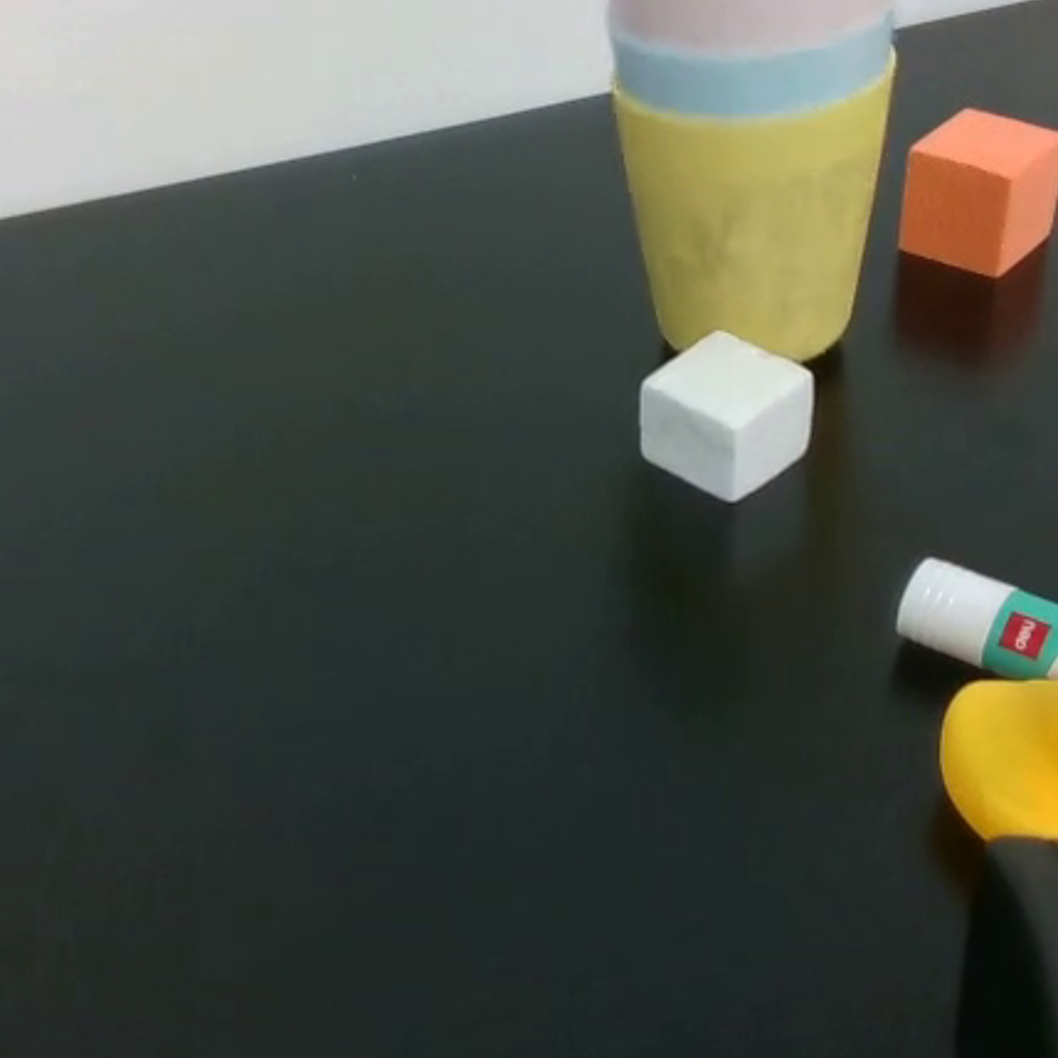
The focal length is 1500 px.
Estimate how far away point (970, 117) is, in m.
0.50
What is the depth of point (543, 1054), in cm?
28.5
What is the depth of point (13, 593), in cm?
40.2
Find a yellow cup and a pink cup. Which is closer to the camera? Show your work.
Yellow cup: at (753, 208), depth ≈ 41.8 cm
Pink cup: at (787, 11), depth ≈ 37.4 cm
Comparison: 37.4 < 41.8
Answer: pink cup
